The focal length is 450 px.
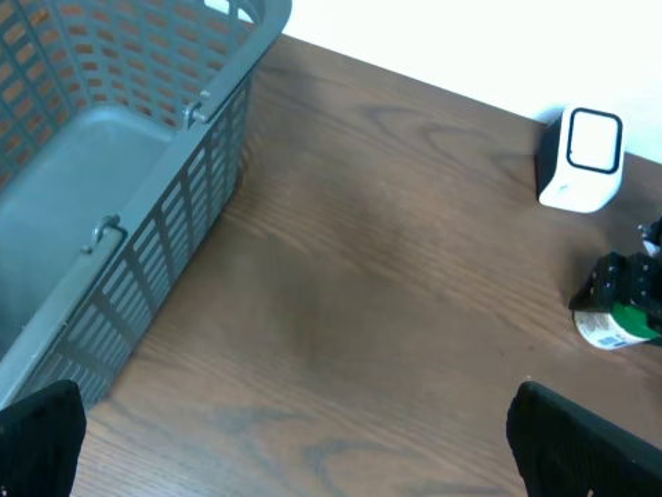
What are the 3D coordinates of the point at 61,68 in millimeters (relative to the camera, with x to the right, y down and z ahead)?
(-311, -208, 489)

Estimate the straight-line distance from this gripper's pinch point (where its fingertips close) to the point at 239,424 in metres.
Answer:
0.407

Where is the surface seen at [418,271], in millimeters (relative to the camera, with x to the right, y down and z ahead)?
(108, 29, 576)

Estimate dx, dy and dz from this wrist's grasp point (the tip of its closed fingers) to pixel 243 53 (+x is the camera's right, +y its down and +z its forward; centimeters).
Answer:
(-5.2, -16.9, 21.0)

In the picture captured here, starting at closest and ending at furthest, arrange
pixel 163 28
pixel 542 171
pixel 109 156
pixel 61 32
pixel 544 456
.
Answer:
pixel 544 456 < pixel 163 28 < pixel 61 32 < pixel 109 156 < pixel 542 171

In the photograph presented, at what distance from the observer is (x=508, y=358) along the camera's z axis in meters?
0.547

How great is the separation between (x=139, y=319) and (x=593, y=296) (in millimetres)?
484

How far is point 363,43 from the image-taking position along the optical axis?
0.697m

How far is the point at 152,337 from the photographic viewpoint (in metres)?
0.481

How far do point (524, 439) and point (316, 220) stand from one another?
1.623ft

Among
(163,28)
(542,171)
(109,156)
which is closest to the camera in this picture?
(163,28)

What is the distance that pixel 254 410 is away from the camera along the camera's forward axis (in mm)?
470

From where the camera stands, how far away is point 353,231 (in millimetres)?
584

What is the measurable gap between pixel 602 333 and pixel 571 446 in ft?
1.776

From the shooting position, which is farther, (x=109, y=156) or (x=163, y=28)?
(x=109, y=156)

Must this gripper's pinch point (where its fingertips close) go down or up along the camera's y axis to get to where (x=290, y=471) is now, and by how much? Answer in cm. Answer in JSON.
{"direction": "down", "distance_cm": 19.3}

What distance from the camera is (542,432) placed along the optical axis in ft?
0.291

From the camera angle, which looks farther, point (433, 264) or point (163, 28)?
point (433, 264)

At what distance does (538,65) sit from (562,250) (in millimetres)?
260

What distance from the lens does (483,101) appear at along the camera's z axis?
0.724 meters

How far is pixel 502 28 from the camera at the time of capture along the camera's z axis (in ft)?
2.026

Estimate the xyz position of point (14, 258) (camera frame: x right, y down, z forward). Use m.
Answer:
(-0.357, 0.012, 0.473)

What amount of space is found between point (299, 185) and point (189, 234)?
0.211 metres

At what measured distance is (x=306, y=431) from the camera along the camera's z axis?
47.1 centimetres

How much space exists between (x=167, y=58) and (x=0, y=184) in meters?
0.243

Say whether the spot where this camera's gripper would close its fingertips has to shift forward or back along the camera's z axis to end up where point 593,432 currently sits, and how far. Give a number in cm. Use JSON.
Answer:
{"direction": "back", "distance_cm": 1.9}

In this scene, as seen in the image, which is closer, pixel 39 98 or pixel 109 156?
pixel 39 98
